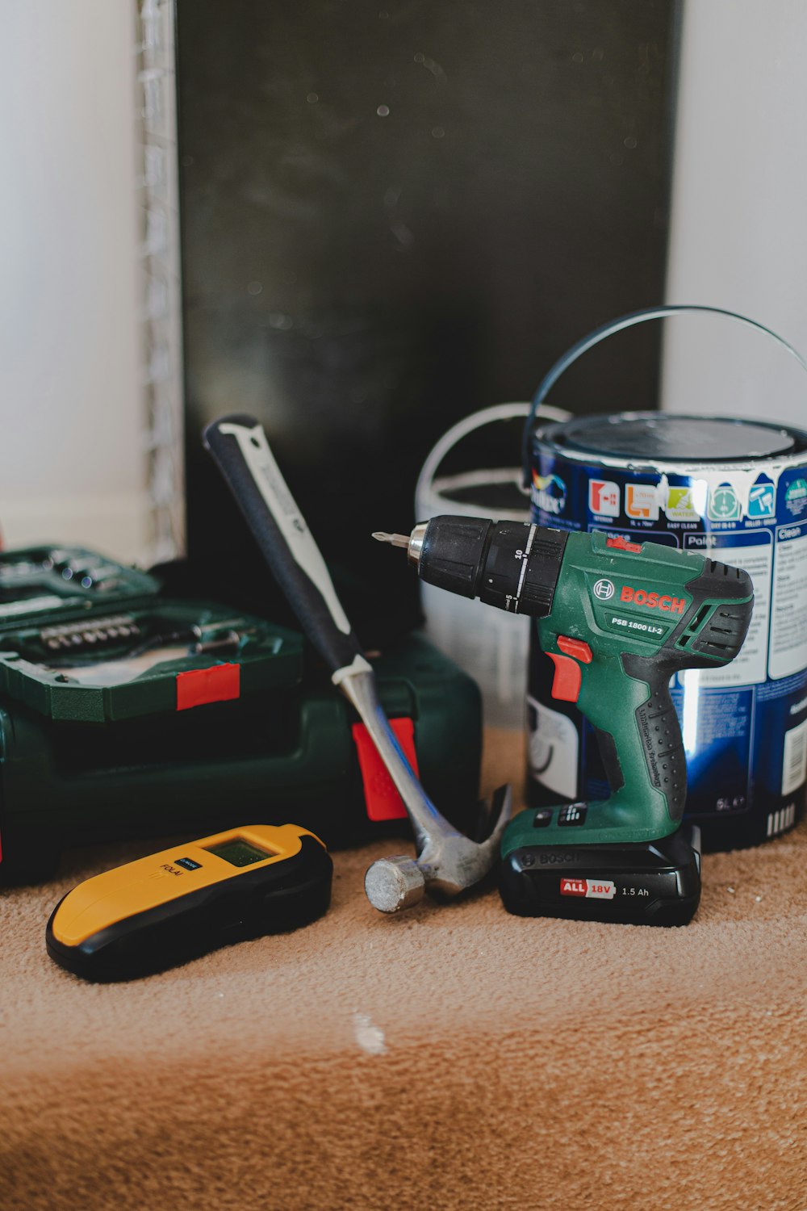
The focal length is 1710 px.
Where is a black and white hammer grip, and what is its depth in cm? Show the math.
Pixel: (285, 538)
Opposite edges: (222, 416), (350, 668)
Span in pixels = √((350 − 222)² + (668 − 416)²) = 283 px
Real span ≈ 17.2 cm
Depth = focal length × real span ÷ span in pixels = 1710 × 17.2 ÷ 283 = 103.9 cm
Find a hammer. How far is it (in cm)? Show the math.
Pixel: (348, 670)
Opposite edges: (227, 419), (453, 895)
Span in pixels = √((453 − 227)² + (895 − 419)²) = 527 px
Real span ≈ 31.8 cm
Depth = focal length × real span ÷ span in pixels = 1710 × 31.8 ÷ 527 = 103.2 cm
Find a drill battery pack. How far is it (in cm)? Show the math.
Pixel: (604, 878)
Opposite edges: (499, 871), (698, 883)
Span in pixels = √((698 − 499)² + (883 − 871)²) = 199 px
Real span ≈ 11.1 cm
Depth = focal length × real span ÷ span in pixels = 1710 × 11.1 ÷ 199 = 95.4 cm
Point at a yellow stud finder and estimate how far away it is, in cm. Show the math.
Pixel: (190, 903)
Opposite edges: (48, 946), (328, 859)
Span in pixels = √((328 − 48)² + (946 − 859)²) = 293 px
Real span ≈ 15.8 cm
Depth = focal length × real span ÷ span in pixels = 1710 × 15.8 ÷ 293 = 92.2 cm
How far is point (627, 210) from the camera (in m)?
1.376
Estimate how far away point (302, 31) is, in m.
1.289
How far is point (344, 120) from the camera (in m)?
1.321
